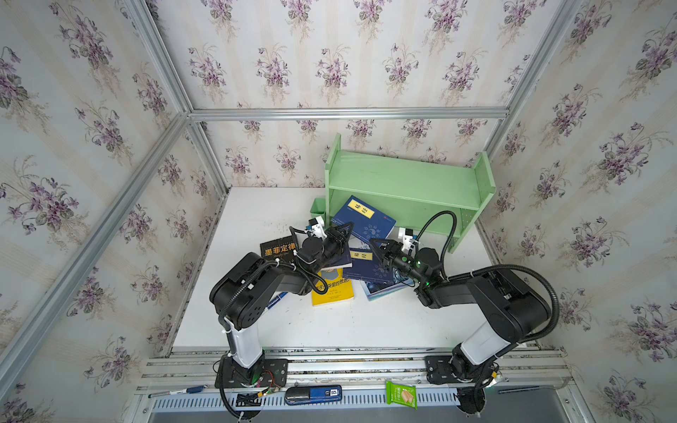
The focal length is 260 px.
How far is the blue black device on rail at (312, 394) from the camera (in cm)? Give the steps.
Real span ≈ 15.0 cm
Edges: (284, 394), (341, 394)
Span in the image = 341 − 284 = 57 px
Depth = focal length × real span / span in the image = 260 × 15.0 / 57 = 68.4 cm
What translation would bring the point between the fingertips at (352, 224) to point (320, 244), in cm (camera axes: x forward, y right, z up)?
-15.8, -9.4, -5.0
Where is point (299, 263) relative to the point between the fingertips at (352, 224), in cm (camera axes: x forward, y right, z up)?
-14.8, -15.3, -10.3
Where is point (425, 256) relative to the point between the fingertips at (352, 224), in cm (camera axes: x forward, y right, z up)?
-16.7, 19.3, -8.1
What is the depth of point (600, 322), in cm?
67.7
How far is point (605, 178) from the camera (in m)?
0.669
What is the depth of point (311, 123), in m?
1.068
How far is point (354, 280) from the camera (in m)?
0.915
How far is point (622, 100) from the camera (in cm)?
63.1
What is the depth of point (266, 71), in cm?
92.1
